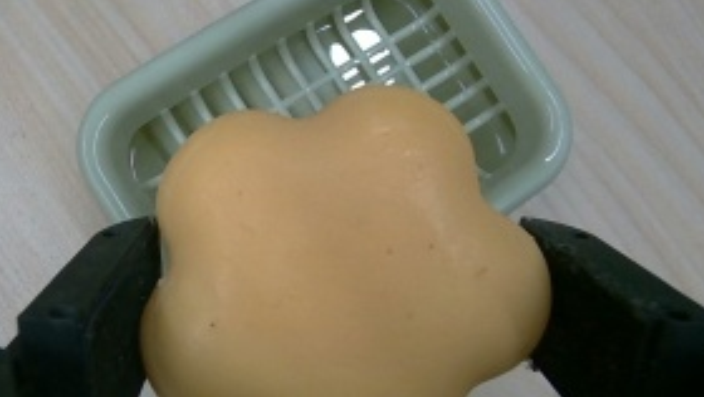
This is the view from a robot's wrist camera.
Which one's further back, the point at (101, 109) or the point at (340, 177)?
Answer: The point at (101, 109).
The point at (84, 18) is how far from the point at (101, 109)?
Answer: 5.1 centimetres.
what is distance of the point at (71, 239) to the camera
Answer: 15.8 centimetres.
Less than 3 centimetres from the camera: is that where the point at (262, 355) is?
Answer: No.
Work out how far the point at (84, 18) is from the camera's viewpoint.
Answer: 16.8 centimetres.
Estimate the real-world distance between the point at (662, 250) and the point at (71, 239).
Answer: 19.4 centimetres.
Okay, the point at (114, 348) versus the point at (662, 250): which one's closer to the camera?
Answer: The point at (114, 348).
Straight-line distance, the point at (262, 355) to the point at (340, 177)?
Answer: 2.7 centimetres.
